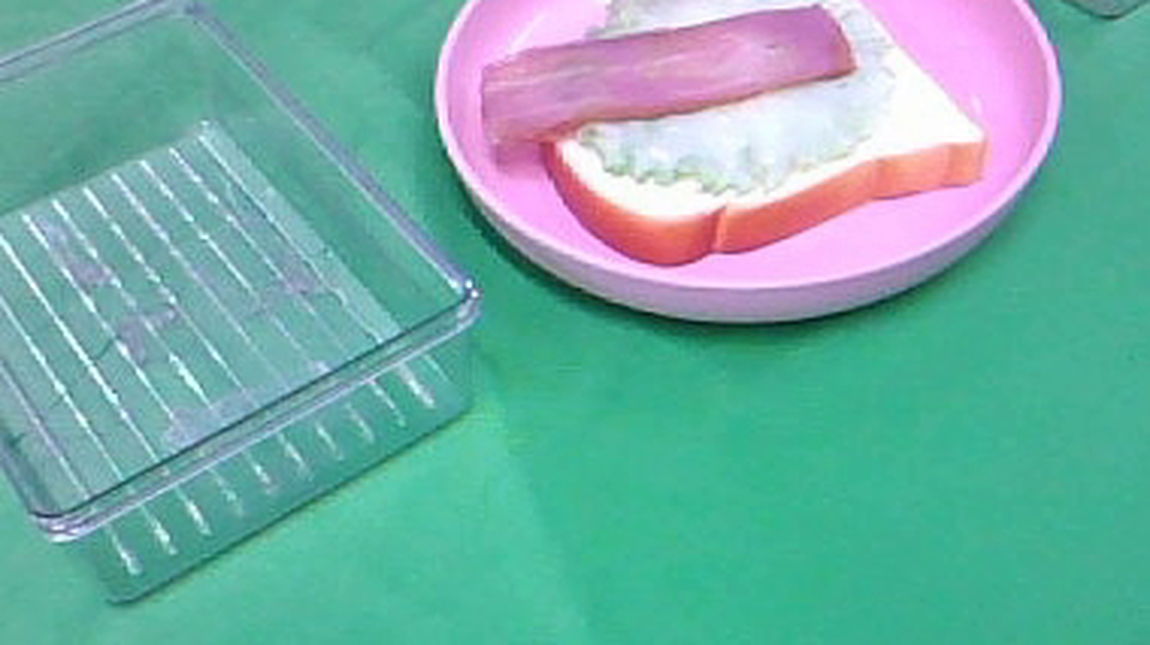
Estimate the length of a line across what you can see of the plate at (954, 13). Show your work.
Real size ≈ 20.8 cm
Edges: (437, 105), (1057, 105)
Apparent size = 1057 - 437 = 620 px
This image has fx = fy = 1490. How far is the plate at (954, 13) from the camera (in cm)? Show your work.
Depth = focal length × real size / apparent size = 1490 × 20.8 / 620 = 50.0 cm
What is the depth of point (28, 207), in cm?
52.6
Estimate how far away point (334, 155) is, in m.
0.467
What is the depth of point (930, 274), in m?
0.476
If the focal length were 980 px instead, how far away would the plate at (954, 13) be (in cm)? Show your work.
Depth = focal length × real size / apparent size = 980 × 20.8 / 620 = 32.9 cm
